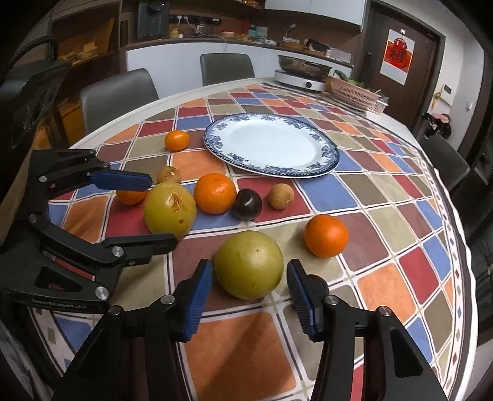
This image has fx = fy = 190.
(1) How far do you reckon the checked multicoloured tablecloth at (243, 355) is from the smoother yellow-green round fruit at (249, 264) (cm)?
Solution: 6.8 cm
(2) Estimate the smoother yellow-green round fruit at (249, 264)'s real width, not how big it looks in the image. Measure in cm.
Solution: 4.8 cm
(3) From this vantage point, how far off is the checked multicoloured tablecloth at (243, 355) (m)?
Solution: 0.105 m
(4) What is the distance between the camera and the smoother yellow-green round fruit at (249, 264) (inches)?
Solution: 4.4 in
